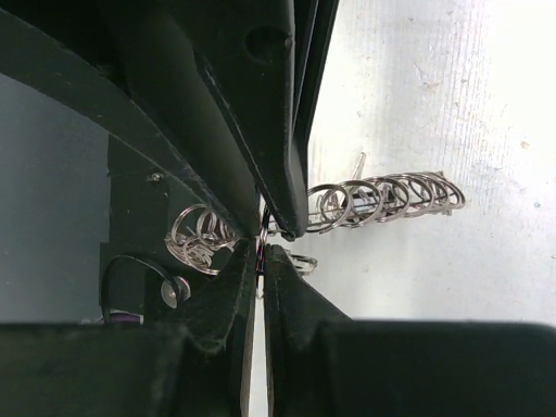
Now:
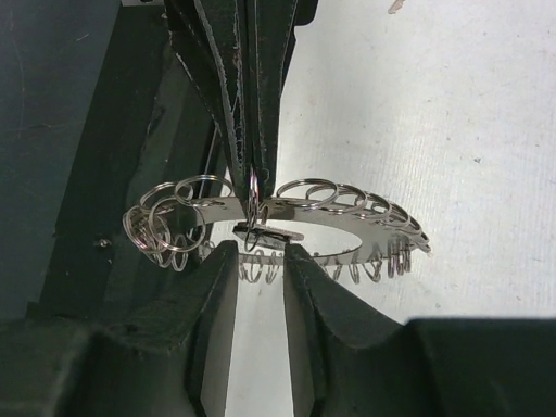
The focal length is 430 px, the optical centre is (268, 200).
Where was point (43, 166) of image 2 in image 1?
hidden
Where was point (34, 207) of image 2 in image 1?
[84, 149]
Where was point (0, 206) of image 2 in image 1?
[53, 153]
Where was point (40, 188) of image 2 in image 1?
[85, 128]
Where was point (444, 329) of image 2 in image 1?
on the gripper
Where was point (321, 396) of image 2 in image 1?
on the gripper
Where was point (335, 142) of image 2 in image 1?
[395, 23]
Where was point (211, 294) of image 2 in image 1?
on the gripper
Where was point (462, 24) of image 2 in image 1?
out of view
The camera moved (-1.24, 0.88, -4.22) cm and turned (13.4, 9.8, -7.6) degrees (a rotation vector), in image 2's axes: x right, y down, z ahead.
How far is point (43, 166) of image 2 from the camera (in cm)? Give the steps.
Match in image 1: hidden, so can't triangulate
Estimated depth: about 43.8 cm
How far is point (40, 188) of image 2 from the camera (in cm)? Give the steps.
Match in image 1: (85, 128)
Lens distortion: small
With the camera's turn undone = (85, 128) rotated by (-13.4, -9.8, 7.6) degrees = (1, 197)
Disparity in x = 1 - 40 = -39 px
Pixels from centre = 1 - 268 = -267 px
Depth = (focal length * move right - pixels from centre * move ahead) / disparity = (430 * (-1.24) - (-267) * (-4.22)) / (-39) = (-533.2 - 1126.74) / (-39) = -1659.94 / (-39) = 42.6 cm
